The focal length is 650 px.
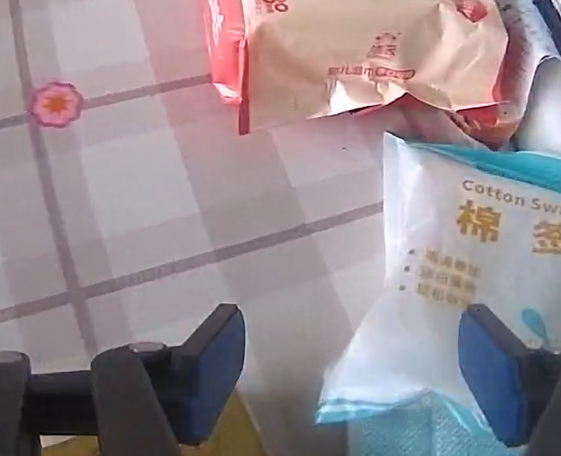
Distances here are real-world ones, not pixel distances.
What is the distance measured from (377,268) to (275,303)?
0.043 m

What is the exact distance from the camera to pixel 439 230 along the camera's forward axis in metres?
0.219

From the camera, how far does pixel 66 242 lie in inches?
8.83

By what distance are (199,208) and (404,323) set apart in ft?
0.290

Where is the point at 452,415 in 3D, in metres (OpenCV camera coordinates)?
(0.058, 0.066, 0.213)

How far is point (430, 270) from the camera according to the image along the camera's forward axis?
0.208m

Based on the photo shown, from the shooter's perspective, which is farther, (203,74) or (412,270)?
(203,74)

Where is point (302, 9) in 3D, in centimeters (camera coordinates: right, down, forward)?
(0.7, -7.6, 21.7)

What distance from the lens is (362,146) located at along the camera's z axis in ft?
0.869

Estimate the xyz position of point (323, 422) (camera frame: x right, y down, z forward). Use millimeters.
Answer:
(13, 62, 199)

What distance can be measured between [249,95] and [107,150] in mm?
60

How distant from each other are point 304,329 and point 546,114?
145 millimetres

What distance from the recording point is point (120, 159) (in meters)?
0.240

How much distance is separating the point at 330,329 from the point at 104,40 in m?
0.150

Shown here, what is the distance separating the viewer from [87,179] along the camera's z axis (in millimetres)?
235

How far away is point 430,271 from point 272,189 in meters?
0.073

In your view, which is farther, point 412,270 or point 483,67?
point 483,67

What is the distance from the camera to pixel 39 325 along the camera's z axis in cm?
21.2

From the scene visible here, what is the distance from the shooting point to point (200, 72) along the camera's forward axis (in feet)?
0.860

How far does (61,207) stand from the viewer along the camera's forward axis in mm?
229

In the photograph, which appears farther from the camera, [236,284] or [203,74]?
[203,74]
